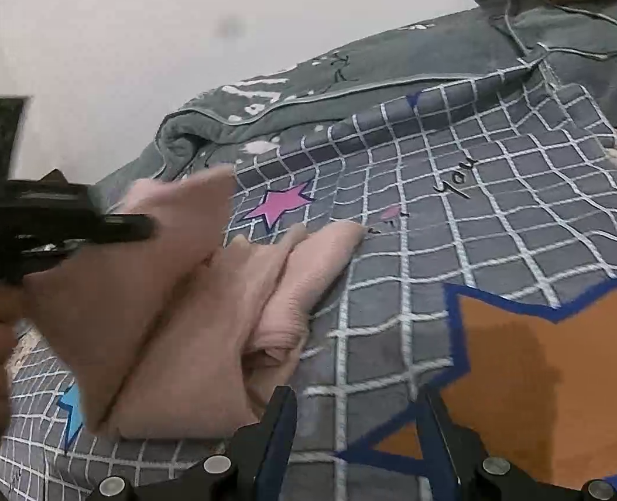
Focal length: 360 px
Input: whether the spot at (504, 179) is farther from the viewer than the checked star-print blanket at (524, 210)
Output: Yes.
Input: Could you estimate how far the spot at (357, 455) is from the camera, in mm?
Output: About 159 mm.
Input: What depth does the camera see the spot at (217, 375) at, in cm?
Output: About 20.0 cm.
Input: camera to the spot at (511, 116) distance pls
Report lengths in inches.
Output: About 16.8 in.
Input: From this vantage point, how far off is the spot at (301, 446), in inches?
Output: About 6.9 in.
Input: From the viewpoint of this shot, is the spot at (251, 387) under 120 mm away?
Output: No.
